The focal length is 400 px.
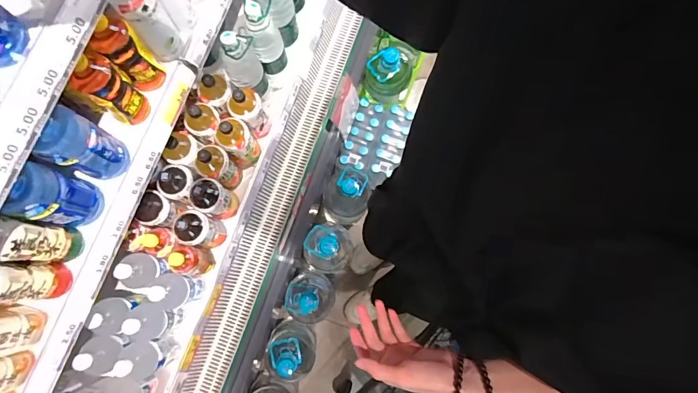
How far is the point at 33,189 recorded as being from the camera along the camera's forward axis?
591 mm

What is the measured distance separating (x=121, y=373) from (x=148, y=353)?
0.282 feet

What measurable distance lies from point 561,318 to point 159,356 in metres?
0.942

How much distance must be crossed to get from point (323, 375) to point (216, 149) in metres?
0.962

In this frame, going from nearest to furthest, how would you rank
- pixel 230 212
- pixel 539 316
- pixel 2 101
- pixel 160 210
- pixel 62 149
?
1. pixel 539 316
2. pixel 2 101
3. pixel 62 149
4. pixel 160 210
5. pixel 230 212

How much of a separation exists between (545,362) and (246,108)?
2.978 ft

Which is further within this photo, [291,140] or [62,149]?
[291,140]

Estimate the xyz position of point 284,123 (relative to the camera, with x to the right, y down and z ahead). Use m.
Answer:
(-0.203, -0.231, 1.253)

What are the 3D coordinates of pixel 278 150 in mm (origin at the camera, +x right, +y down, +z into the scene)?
(-223, -144, 1257)

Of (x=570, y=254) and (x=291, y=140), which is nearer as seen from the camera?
(x=570, y=254)

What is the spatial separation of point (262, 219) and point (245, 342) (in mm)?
540

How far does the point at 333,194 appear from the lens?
5.042ft

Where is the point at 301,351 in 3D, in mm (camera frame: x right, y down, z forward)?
(-149, 485, 1243)

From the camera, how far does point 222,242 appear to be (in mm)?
1145

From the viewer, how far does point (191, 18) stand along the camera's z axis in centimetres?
80.9

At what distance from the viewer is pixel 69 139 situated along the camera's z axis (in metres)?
0.611

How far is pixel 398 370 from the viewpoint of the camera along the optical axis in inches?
18.68

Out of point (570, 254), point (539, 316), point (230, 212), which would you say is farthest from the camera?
point (230, 212)

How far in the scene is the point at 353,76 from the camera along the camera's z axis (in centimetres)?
150.2

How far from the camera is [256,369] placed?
1.486 m

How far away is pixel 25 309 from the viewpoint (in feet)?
2.265

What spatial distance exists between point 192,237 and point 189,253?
0.149 feet

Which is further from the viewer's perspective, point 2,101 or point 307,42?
point 307,42
